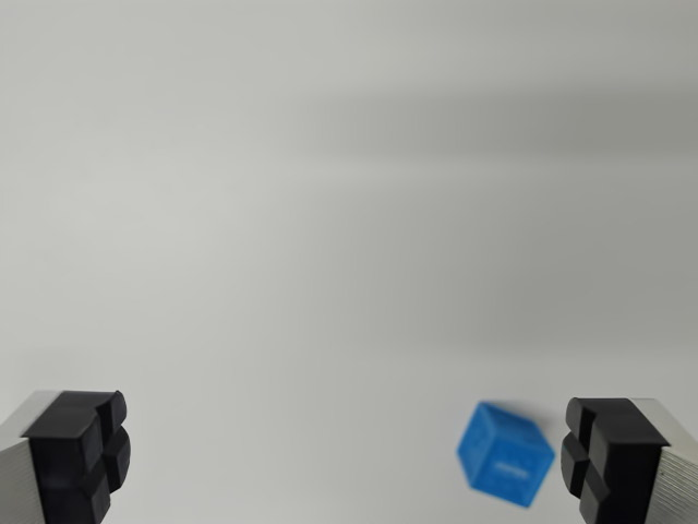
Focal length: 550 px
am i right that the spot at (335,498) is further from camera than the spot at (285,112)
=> Yes.
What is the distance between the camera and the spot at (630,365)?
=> Roughly 18.8 inches.
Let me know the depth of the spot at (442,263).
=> Roughly 18.0 inches.
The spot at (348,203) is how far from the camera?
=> Roughly 17.5 inches.
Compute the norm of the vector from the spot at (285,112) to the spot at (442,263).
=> Roughly 6.9 inches.
